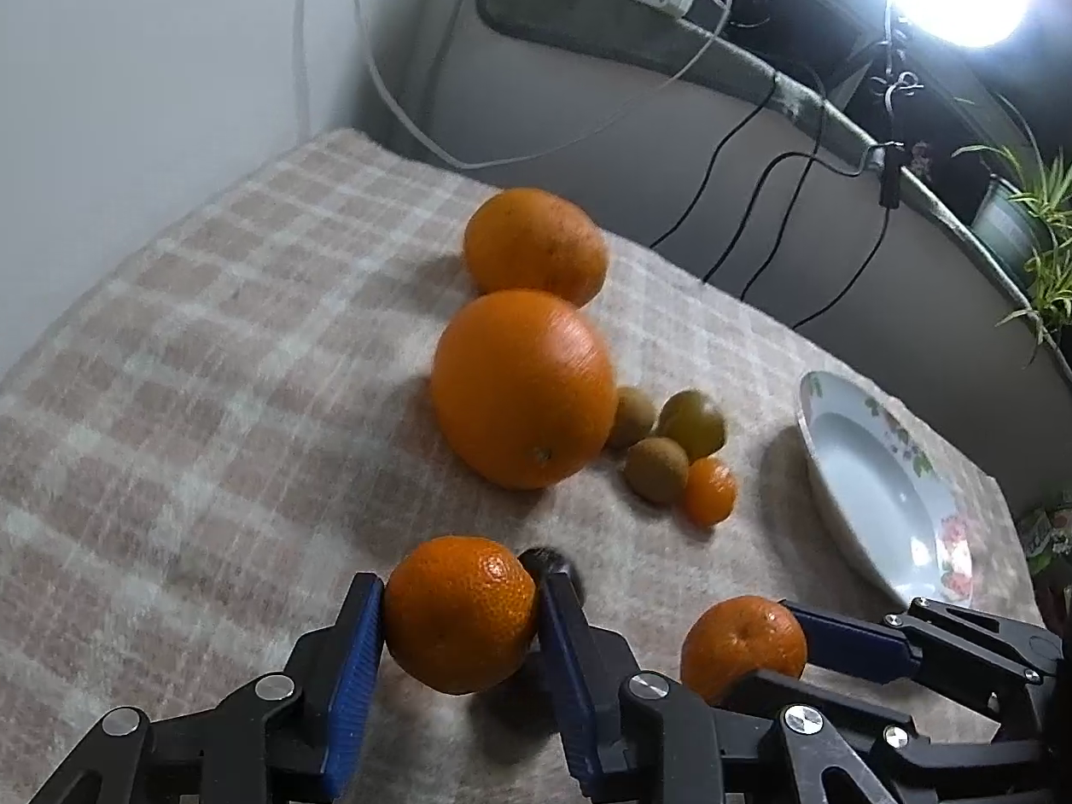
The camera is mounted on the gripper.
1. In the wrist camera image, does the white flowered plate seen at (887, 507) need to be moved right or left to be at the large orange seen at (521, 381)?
left
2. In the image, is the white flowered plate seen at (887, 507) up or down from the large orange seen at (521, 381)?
down
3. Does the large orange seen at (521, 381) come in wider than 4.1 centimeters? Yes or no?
yes
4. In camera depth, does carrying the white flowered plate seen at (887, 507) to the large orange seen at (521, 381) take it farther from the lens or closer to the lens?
closer
